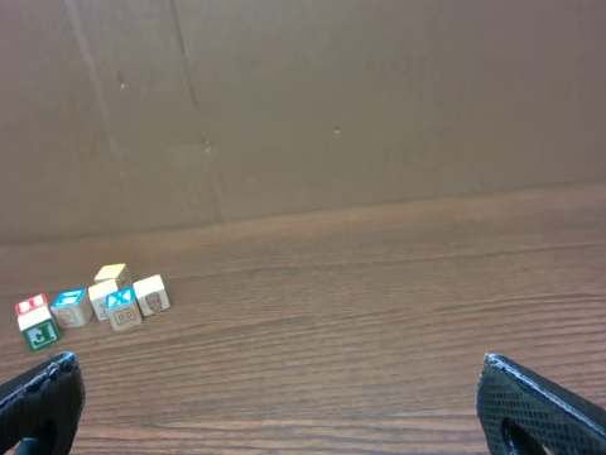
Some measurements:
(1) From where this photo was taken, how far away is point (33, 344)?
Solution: 40.7 centimeters
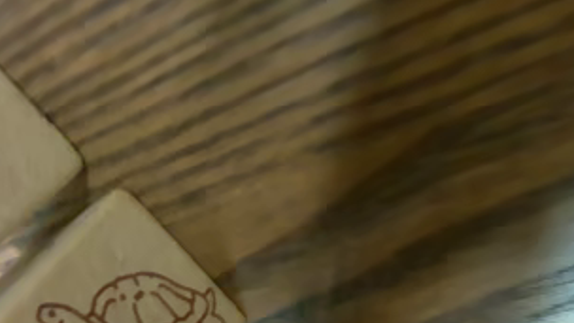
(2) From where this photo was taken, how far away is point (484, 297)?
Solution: 8.3 centimeters
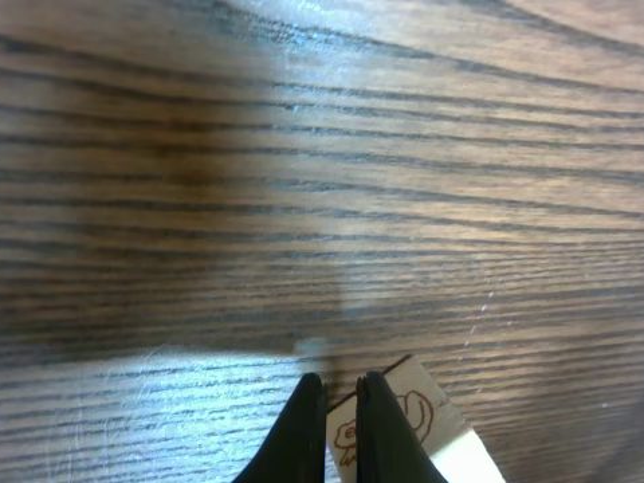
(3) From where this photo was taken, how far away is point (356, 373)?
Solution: 11.4 centimeters
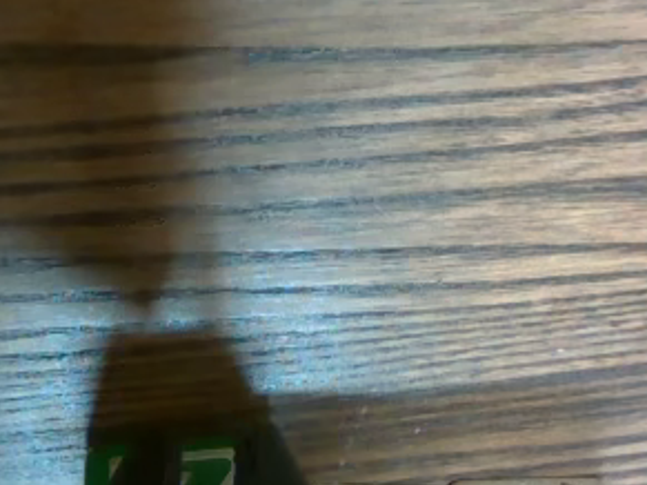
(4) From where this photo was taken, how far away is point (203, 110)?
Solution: 9.5 centimeters
